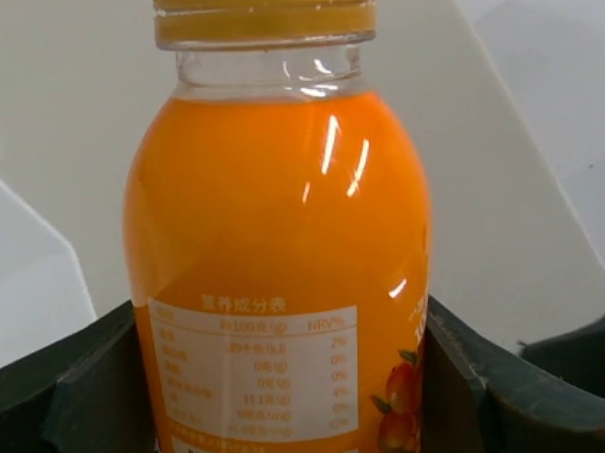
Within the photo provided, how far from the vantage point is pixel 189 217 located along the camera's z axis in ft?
0.30

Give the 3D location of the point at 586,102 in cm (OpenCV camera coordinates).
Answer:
(39.1, -17.0, 77.0)

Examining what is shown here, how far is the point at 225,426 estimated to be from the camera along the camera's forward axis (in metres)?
0.10

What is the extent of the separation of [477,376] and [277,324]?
0.108ft

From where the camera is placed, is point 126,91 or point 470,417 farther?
point 126,91

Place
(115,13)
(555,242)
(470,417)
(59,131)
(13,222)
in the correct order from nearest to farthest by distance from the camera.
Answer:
(470,417), (13,222), (115,13), (59,131), (555,242)

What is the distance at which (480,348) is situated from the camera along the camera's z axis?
3.89 inches

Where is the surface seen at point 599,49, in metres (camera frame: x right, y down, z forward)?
(0.434, -0.258, 0.819)

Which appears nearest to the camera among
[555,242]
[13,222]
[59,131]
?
[13,222]

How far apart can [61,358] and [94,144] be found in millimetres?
472

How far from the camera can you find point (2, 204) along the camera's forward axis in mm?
302

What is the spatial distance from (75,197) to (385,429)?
1.674 ft

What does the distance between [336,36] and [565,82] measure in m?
0.83

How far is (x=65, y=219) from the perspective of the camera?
22.35 inches

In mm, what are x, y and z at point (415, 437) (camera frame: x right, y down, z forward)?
(24, 45, 118)

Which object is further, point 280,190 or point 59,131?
point 59,131

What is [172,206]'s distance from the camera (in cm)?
9.4

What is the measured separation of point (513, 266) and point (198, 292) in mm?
568

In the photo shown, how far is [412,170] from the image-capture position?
4.25 inches

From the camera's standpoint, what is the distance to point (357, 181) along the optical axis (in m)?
0.10

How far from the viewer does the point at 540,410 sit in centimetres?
6.9

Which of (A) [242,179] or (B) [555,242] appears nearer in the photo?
(A) [242,179]

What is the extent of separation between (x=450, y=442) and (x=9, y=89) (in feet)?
1.70
